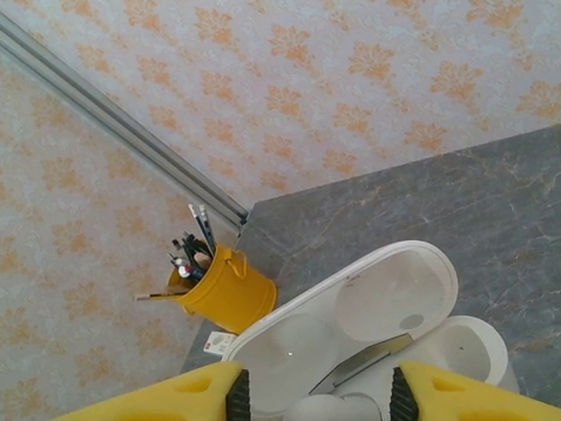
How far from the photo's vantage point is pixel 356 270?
103 millimetres

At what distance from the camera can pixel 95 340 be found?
27.45 inches

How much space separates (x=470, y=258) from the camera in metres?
0.453

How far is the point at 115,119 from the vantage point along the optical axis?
0.747 metres

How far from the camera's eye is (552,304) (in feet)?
1.209

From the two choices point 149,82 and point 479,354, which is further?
point 149,82

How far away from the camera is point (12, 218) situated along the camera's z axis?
0.652 metres

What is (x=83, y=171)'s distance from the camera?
0.726m

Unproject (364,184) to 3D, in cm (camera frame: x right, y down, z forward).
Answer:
(12.1, -3.7, 64.9)

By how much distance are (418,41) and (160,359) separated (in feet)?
2.003

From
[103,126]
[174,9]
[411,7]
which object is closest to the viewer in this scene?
[411,7]

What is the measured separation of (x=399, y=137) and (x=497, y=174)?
0.443 feet

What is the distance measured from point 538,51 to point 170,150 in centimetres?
57.7

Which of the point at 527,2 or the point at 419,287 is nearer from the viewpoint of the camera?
the point at 419,287

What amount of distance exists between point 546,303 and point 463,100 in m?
0.238

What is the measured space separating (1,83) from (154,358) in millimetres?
461

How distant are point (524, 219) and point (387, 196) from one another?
0.194 meters

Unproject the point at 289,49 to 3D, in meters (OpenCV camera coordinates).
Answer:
(0.011, -0.186, 0.530)

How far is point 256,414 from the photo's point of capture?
10.6 cm

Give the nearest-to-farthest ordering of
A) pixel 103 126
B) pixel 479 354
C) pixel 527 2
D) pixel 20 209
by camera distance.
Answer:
pixel 479 354
pixel 527 2
pixel 20 209
pixel 103 126

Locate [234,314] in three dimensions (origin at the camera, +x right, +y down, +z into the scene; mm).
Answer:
(-59, 136, 604)

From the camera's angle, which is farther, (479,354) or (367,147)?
(367,147)

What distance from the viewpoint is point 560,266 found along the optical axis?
38.1 cm
